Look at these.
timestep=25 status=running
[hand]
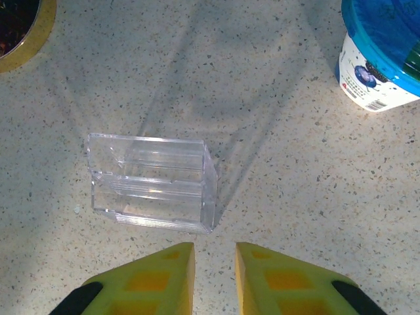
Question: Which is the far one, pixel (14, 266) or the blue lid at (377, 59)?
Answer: Pixel (14, 266)

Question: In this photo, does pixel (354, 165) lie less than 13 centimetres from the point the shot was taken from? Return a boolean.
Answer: False

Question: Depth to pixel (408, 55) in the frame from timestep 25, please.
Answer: 14 centimetres

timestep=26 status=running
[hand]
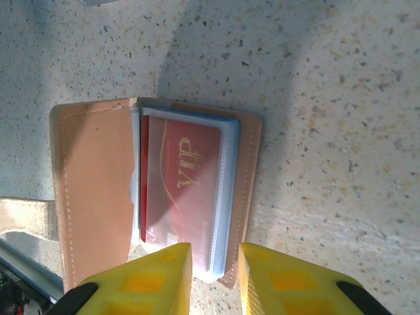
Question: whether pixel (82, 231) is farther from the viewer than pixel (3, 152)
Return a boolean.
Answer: False

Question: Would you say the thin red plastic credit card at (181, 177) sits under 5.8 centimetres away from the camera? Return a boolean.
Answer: False

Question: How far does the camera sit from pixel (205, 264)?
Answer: 15 centimetres

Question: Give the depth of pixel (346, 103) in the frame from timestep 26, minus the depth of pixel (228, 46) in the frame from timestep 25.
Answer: -16 centimetres

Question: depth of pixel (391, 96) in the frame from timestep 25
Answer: 19 centimetres

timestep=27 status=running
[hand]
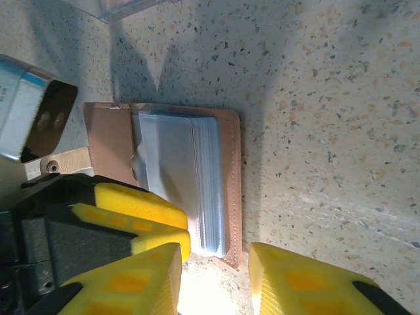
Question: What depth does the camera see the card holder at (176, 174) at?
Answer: 17 centimetres

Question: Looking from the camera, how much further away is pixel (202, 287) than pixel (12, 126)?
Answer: 10 centimetres

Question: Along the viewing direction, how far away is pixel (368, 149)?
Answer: 10 centimetres

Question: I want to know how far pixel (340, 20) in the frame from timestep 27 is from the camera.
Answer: 10 centimetres

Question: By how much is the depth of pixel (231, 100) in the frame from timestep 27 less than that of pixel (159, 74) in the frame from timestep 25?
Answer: 13 centimetres

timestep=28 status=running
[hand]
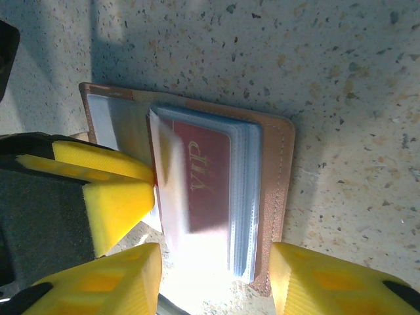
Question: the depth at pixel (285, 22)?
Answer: 9 centimetres

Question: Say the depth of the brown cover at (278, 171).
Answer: 11 centimetres

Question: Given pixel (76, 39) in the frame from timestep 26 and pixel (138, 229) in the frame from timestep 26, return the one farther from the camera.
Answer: Pixel (76, 39) in the frame from timestep 26

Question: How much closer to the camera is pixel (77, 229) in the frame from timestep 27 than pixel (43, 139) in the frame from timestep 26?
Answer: 15 centimetres

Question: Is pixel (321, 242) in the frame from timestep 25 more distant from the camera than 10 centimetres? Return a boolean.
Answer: True

